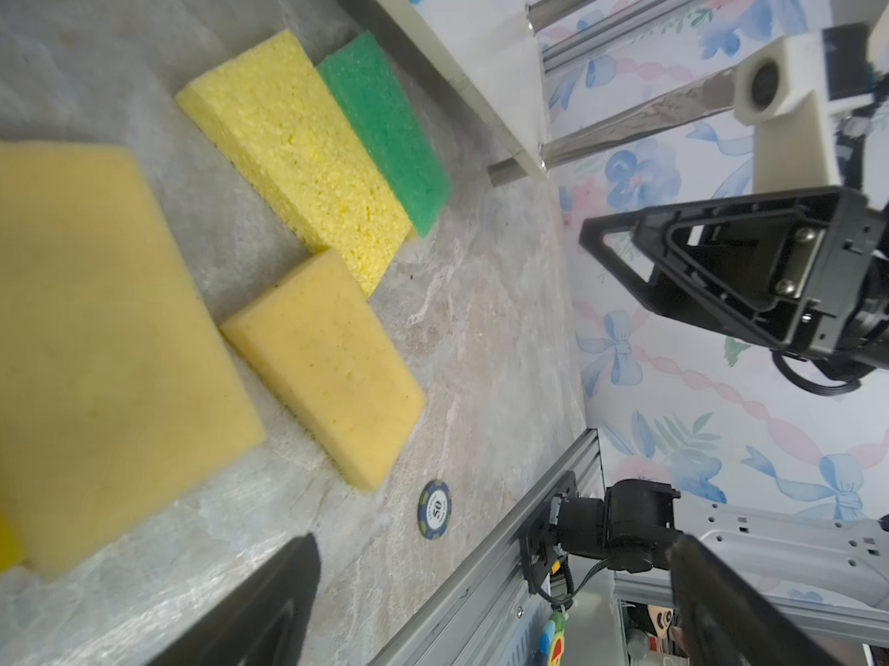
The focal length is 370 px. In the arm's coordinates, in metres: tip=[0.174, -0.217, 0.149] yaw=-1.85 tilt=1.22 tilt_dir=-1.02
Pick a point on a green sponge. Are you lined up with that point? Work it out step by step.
Green sponge: at (355, 70)
Where the gripper would land if lowered vertically: (199, 523)
Error right in the image ≈ 0.028 m
Error up in the image ≈ 0.248 m
Image right, in the arm's axes = (cos(yaw), sin(yaw)) = (cos(-1.85), sin(-1.85)) = (-0.276, -0.961)
Image up, in the arm's axes = (-sin(yaw), cos(yaw)) = (0.961, -0.276)
Move = error right × image right + error up × image up = 0.028 × (-0.276, -0.961) + 0.248 × (0.961, -0.276) = (0.231, -0.095) m
Goal = tip + move = (0.174, -0.217) + (0.231, -0.095) = (0.405, -0.312) m
Distance to move = √(0.231² + (-0.095)²) = 0.250 m
Lined up (within 0.02 m)? 0.250 ≥ 0.02, so no
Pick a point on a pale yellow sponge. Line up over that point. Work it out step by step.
Pale yellow sponge: at (263, 107)
Where the gripper would land if lowered vertically: (199, 523)
Error right in the image ≈ -0.017 m (as if seen from straight overhead; perspective puts the point's pixel right of the landing spot)
Error up in the image ≈ 0.181 m
Image right, in the arm's axes = (cos(yaw), sin(yaw)) = (cos(-1.85), sin(-1.85)) = (-0.276, -0.961)
Image up, in the arm's axes = (-sin(yaw), cos(yaw)) = (0.961, -0.276)
Move = error right × image right + error up × image up = -0.017 × (-0.276, -0.961) + 0.181 × (0.961, -0.276) = (0.179, -0.034) m
Goal = tip + move = (0.174, -0.217) + (0.179, -0.034) = (0.353, -0.251) m
Distance to move = √(0.179² + (-0.034)²) = 0.182 m
Lined up before the move (within 0.02 m)? 0.182 ≥ 0.02, so no
